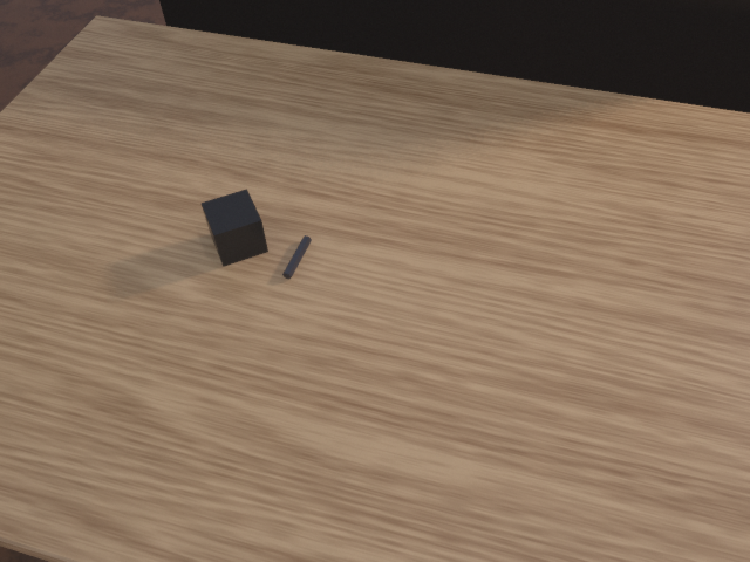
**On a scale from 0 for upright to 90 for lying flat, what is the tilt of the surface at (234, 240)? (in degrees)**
0 deg

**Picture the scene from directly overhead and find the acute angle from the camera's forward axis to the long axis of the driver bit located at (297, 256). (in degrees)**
20 deg

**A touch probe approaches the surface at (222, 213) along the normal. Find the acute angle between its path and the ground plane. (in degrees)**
90 deg

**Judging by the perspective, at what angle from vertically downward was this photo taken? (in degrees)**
38 deg

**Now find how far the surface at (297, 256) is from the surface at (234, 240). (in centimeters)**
6 cm

